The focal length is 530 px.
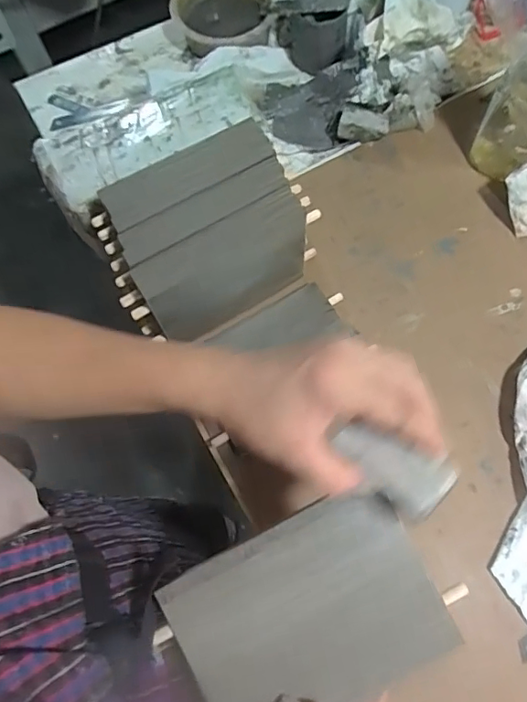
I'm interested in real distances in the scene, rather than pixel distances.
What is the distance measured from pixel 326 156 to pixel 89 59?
33.5 centimetres

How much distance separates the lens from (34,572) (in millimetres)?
242

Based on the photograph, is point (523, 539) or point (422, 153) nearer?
point (523, 539)

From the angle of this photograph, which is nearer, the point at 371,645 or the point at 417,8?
the point at 371,645

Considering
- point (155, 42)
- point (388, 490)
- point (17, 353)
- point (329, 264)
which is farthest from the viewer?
point (155, 42)

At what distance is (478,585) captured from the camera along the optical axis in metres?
0.440

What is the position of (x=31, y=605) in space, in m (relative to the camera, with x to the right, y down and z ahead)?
(-0.103, 0.114, 0.233)

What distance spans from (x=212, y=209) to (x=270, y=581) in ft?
0.981

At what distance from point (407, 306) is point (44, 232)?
142.1cm

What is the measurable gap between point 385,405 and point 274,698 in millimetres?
187

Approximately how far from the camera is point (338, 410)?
0.922 feet

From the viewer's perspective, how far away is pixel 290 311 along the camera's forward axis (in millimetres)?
538

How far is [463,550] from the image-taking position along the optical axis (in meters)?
0.453

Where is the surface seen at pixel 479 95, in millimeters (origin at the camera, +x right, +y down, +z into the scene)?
(261, -307, 642)

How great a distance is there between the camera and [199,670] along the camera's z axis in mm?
300

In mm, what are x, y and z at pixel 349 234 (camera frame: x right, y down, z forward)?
(93, -124, 568)

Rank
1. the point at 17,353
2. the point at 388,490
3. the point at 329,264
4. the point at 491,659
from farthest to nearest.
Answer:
the point at 329,264
the point at 491,659
the point at 17,353
the point at 388,490

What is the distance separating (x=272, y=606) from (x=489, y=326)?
361 mm

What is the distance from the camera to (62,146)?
1.712 feet

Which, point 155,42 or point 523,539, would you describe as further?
point 155,42

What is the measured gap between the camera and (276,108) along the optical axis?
65.3 centimetres

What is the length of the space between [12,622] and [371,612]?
0.197 m

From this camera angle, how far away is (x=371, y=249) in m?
0.566
